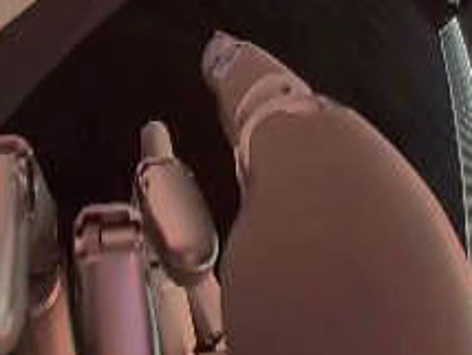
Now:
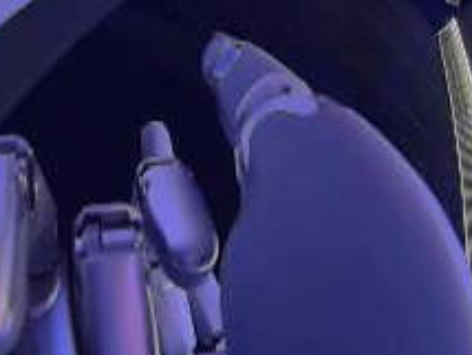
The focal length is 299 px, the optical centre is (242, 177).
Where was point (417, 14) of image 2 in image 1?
[419, 13]
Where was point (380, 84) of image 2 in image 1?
[381, 85]
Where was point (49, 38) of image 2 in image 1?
[52, 38]
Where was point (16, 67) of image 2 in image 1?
[19, 67]
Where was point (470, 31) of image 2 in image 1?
[471, 31]
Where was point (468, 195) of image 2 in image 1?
[470, 197]
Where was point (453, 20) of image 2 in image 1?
[454, 20]
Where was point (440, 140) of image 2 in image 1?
[441, 140]
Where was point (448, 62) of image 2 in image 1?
[450, 62]
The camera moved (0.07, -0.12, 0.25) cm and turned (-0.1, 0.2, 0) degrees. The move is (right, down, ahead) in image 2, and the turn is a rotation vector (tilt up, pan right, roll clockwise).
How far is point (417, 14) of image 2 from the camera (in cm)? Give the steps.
Same point in image 1: (419, 13)
Lens distortion: too large to triangulate
Depth by eye ~ 219.6 cm
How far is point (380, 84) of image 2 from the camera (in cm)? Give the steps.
Same point in image 1: (381, 85)
Lens distortion: too large to triangulate
Depth by eye ~ 138.7 cm
